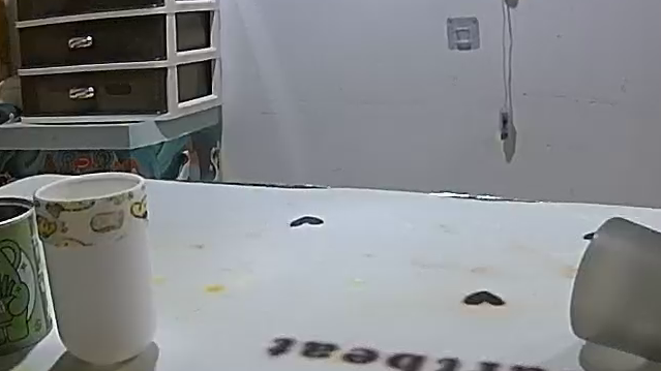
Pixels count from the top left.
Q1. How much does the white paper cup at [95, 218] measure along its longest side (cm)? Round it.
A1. 11

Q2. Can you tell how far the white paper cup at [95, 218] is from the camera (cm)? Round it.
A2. 39

